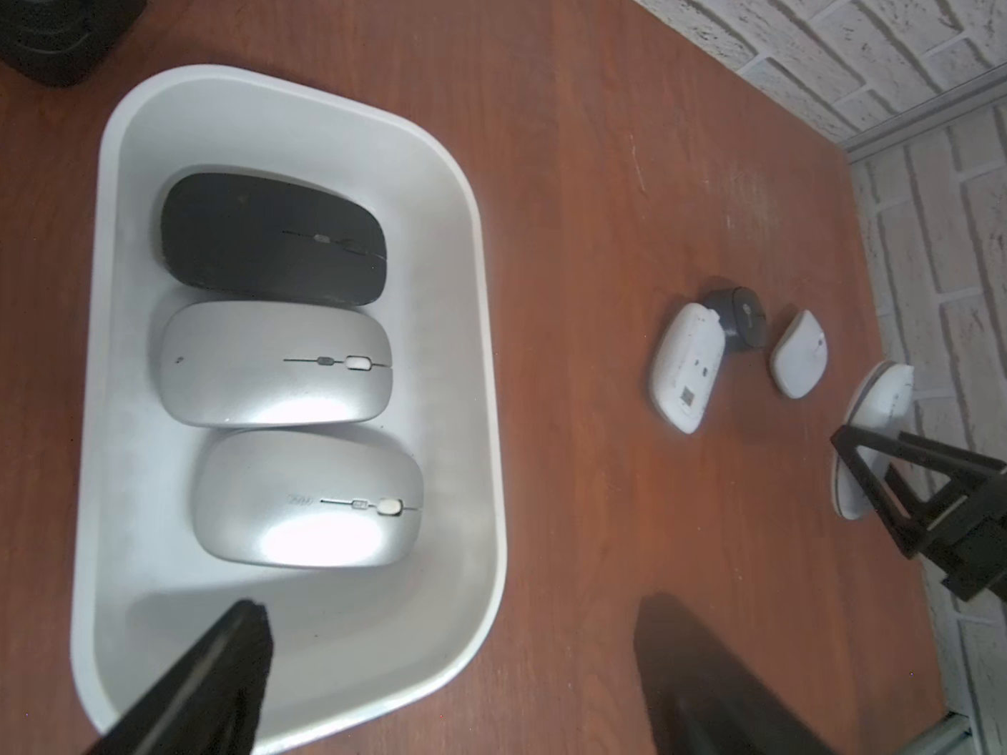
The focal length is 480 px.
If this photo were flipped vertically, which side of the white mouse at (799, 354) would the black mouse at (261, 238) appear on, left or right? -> left
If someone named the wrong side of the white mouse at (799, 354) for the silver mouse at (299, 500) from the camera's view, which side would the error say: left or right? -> right
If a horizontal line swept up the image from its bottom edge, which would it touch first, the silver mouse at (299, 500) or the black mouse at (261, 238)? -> the silver mouse
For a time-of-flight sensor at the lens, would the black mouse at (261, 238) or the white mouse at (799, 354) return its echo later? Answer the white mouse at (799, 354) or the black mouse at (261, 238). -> the white mouse
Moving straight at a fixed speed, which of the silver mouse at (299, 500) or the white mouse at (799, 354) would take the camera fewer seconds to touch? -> the silver mouse
